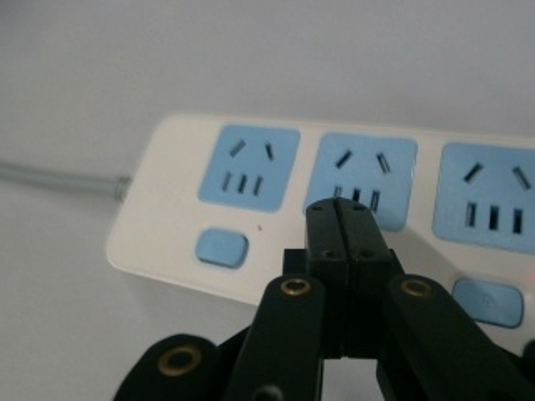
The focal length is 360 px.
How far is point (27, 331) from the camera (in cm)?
16.8
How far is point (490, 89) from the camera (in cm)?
15.6
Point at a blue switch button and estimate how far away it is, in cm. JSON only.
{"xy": [490, 301], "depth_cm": 10.0}
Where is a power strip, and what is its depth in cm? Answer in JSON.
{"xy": [495, 208], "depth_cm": 10.9}
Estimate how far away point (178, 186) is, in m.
0.141
